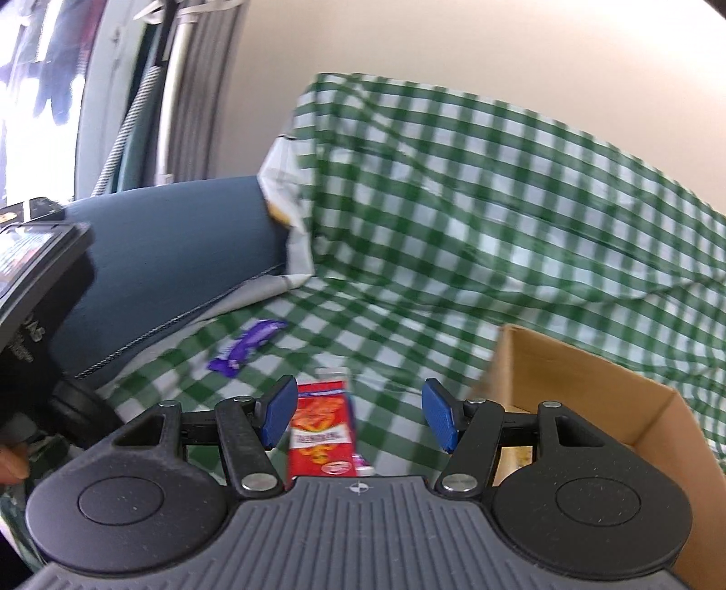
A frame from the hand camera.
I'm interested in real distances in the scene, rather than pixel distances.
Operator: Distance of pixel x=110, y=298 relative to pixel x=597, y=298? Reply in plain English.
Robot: Just about 69.6 centimeters.
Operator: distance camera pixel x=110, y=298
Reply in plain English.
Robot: Looks like 27.1 centimeters.
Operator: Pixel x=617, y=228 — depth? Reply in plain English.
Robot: About 48.2 centimeters from the camera.
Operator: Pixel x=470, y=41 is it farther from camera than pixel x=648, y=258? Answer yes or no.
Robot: Yes
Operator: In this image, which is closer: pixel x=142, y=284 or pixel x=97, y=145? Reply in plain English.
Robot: The closer one is pixel x=142, y=284.
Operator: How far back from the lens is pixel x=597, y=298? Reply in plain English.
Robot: Looks like 48.8 centimeters.
